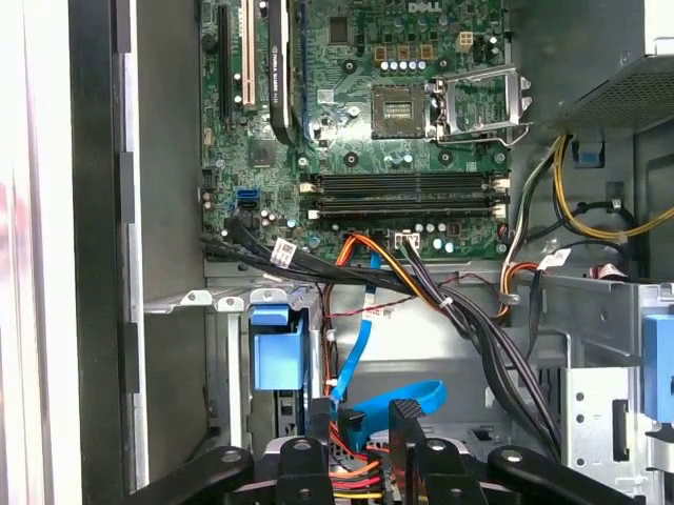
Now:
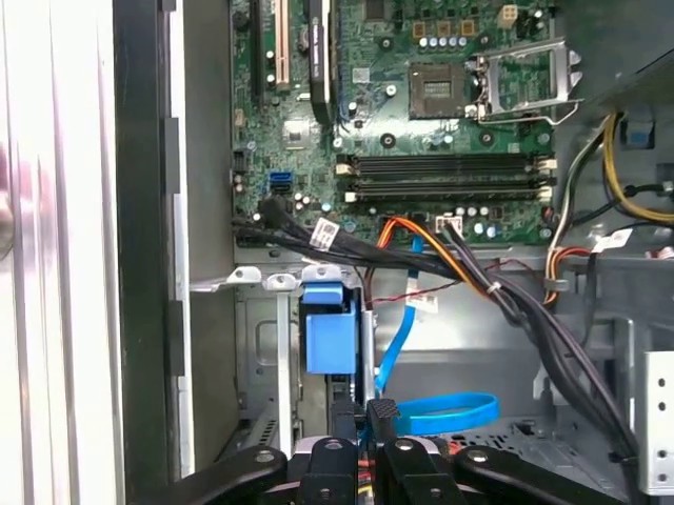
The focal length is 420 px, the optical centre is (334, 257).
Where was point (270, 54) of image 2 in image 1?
[237, 76]
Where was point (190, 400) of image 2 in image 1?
[144, 415]
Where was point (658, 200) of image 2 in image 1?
[607, 216]
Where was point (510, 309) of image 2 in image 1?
[460, 323]
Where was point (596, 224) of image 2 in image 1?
[550, 239]
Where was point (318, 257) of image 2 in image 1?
[279, 274]
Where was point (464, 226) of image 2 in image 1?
[424, 242]
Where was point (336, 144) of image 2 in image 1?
[301, 163]
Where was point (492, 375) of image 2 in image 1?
[452, 383]
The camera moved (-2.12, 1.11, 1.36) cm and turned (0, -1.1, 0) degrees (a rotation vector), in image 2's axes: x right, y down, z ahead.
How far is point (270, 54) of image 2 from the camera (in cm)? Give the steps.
Same point in image 1: (237, 76)
Lens distortion: small
Corrected for the turn = (237, 76) rotated by (0, 1.1, 0) degrees = (245, 77)
Parallax in x = 245 - 270 = -25 px
Pixels from centre = 245 - 334 = -89 px
Depth = (focal length * move right - pixels from centre * move ahead) / parallax = (420 * (-2.12) - (-89) * 1.36) / (-25) = (-890.4 - (-121.04)) / (-25) = -769.36 / (-25) = 30.8 cm
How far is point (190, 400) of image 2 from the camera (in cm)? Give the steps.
Same point in image 1: (144, 415)
Lens distortion: small
Corrected for the turn = (144, 415) rotated by (0, 1.1, 0) degrees = (154, 414)
Parallax in x = 154 - 190 = -36 px
Pixels from centre = 154 - 334 = -180 px
Depth = (focal length * move right - pixels from centre * move ahead) / parallax = (420 * (-2.12) - (-180) * 1.36) / (-36) = (-890.4 - (-244.8)) / (-36) = -645.6 / (-36) = 17.9 cm
